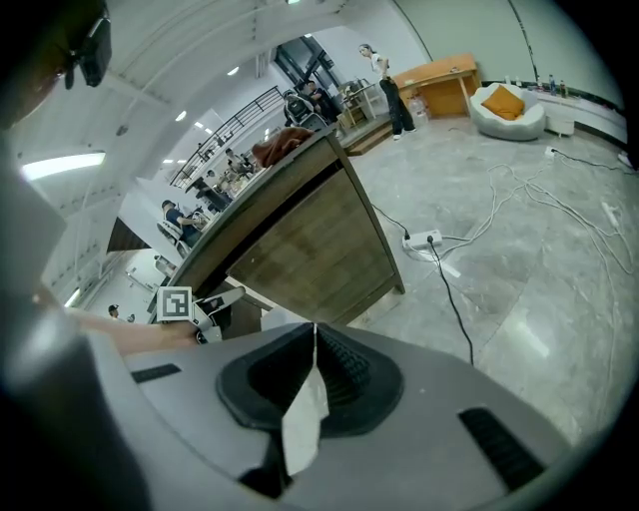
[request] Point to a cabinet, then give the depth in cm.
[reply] column 309, row 250, 38 cm
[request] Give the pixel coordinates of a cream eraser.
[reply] I'd need a view that shows the cream eraser, and this one doesn't.
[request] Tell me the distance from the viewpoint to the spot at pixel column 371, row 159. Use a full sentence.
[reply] From where the picture was taken, the spot at pixel column 371, row 159 is about 197 cm away.
